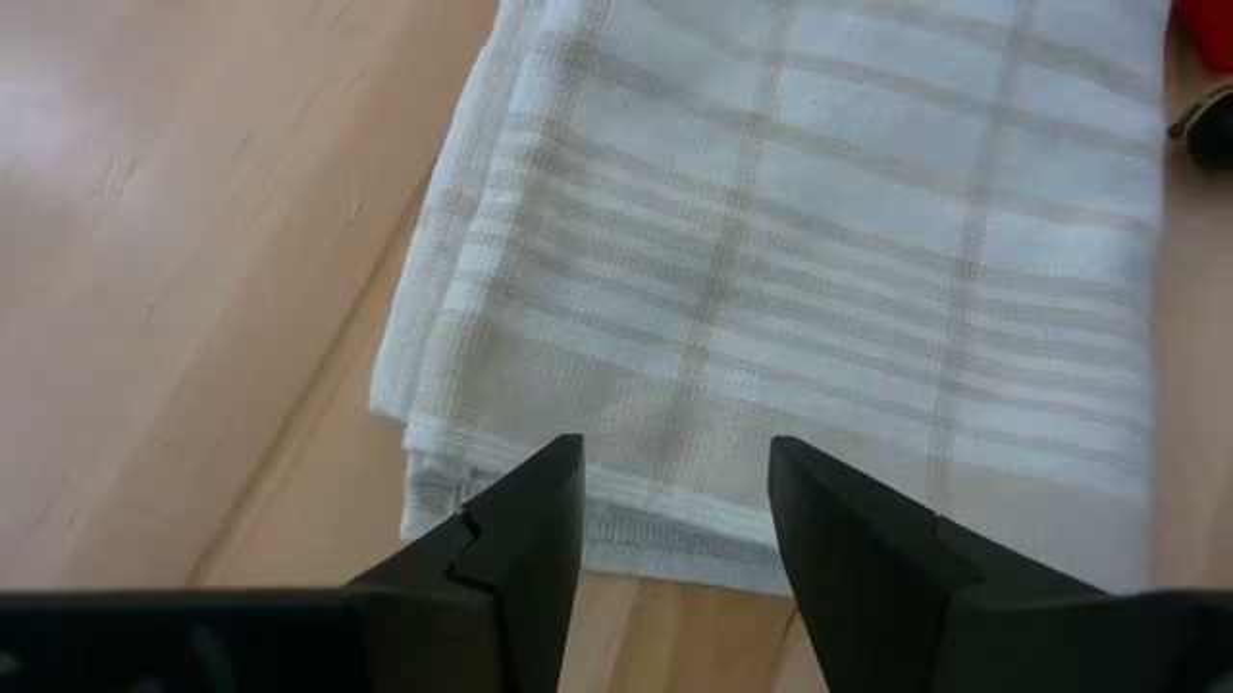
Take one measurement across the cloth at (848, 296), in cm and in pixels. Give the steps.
Real span ≈ 18.5 cm
Endpoints: (395, 296), (1147, 296)
Span in pixels = 1147 - 395 = 752 px
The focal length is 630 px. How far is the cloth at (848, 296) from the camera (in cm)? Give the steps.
Distance = focal length · real span / span in pixels = 630 · 18.5 / 752 = 15.5 cm
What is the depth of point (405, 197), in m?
0.179
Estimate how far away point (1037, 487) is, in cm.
14.0
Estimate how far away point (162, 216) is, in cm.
17.6
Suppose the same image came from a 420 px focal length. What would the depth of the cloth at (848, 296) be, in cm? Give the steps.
Distance = focal length · real span / span in pixels = 420 · 18.5 / 752 = 10.3 cm
